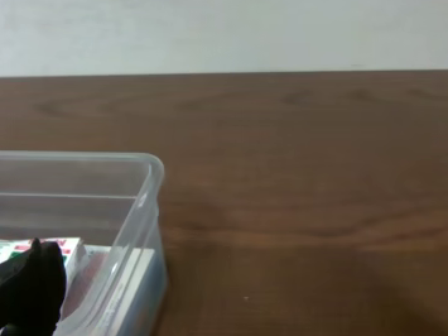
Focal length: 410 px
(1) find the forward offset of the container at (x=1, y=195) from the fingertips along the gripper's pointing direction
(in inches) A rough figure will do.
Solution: 7
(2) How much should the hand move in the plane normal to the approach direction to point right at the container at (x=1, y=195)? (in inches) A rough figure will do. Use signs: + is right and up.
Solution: -8, -4
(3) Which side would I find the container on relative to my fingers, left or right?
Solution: left
